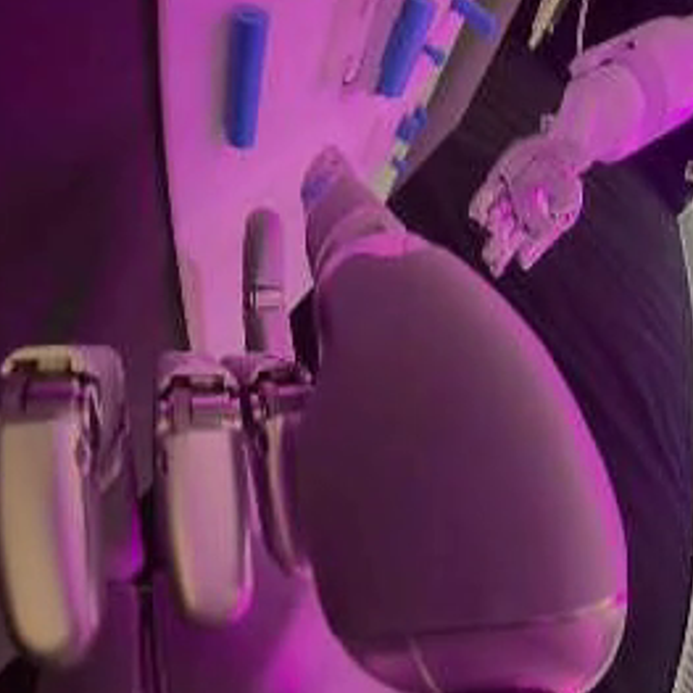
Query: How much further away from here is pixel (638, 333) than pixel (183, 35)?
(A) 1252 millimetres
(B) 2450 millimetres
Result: A
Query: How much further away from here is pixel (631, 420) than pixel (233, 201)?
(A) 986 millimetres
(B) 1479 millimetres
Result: A
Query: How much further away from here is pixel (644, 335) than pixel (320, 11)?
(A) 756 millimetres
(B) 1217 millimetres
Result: B
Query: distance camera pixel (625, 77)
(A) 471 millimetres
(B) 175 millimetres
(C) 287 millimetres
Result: C
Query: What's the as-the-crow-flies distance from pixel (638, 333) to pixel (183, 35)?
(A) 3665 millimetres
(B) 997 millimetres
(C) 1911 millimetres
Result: C
